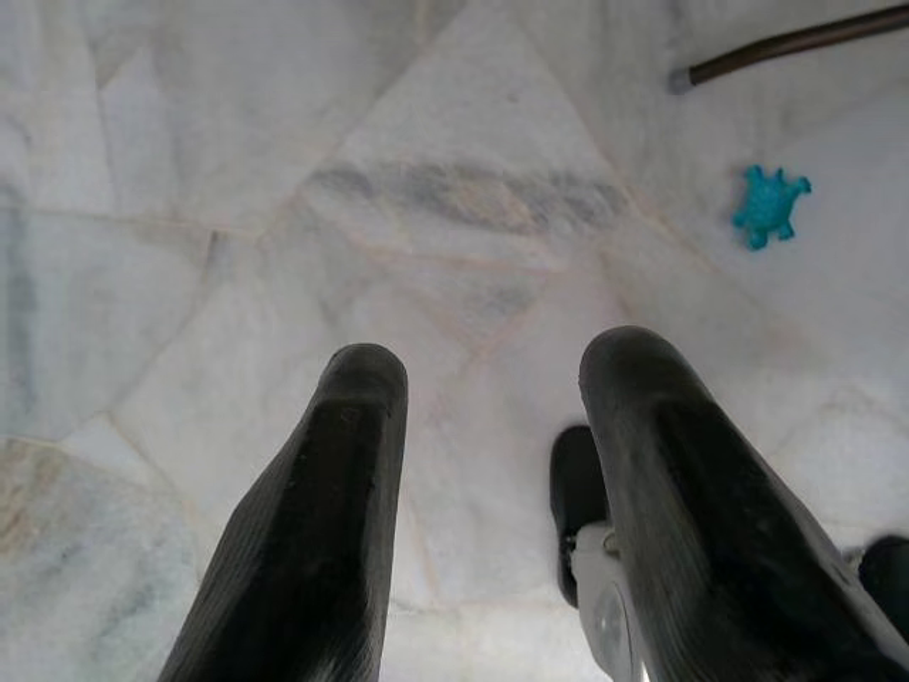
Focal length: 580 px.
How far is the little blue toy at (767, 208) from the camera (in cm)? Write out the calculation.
Actual size ≈ 9.3 cm
Opposite edges: (752, 250), (782, 169)
Size in the image = sqrt((782 - 752)^2 + (250 - 169)^2) = 86 px
Distance from the camera = focal length * actual size / size in the image = 580 * 9.3 / 86 = 62.7 cm
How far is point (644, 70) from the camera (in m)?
0.660
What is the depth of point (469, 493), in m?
0.653
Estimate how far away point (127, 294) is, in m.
0.733
